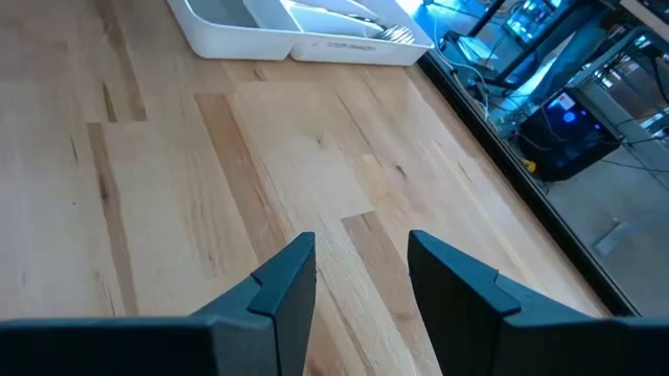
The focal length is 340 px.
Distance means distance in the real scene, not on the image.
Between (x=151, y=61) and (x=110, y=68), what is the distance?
3.7 centimetres

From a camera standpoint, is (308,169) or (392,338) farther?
(308,169)

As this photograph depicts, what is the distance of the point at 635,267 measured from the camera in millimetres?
2285

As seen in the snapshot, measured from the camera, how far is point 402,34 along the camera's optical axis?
1.771 feet

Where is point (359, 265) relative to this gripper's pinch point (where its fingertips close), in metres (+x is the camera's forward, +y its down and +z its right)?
(0.181, 0.047, 0.010)

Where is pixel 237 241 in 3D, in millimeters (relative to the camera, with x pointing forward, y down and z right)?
(252, 39, -72)

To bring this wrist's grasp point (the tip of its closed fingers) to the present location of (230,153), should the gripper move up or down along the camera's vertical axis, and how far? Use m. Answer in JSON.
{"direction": "up", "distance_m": 0.050}

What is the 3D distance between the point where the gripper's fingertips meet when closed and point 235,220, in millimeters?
175

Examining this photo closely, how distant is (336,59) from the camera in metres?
0.451

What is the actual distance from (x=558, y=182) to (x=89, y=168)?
2.942 meters

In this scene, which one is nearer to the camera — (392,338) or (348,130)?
(392,338)

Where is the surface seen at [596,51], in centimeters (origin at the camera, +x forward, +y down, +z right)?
(242.7, -99.5, 189.6)

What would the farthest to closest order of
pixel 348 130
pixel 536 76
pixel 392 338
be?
1. pixel 536 76
2. pixel 348 130
3. pixel 392 338

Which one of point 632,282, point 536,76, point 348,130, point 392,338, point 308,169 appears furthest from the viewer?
point 536,76

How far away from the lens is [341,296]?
266 mm

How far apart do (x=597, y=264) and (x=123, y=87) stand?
1.901 ft

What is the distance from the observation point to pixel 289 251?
8.7 cm

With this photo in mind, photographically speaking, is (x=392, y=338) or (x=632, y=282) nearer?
(x=392, y=338)

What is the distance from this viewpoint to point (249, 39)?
349mm

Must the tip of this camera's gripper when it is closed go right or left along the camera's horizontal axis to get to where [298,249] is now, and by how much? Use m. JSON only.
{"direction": "left", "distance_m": 0.020}

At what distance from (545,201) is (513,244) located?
0.114 m

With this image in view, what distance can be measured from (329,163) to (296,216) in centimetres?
8.1

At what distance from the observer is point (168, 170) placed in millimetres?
260

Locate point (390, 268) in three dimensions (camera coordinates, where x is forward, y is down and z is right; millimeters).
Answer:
(303, 72, 50)

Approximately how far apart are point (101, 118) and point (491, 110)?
2.851m

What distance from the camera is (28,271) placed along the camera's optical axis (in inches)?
7.34

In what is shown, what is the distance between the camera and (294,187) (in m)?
0.307
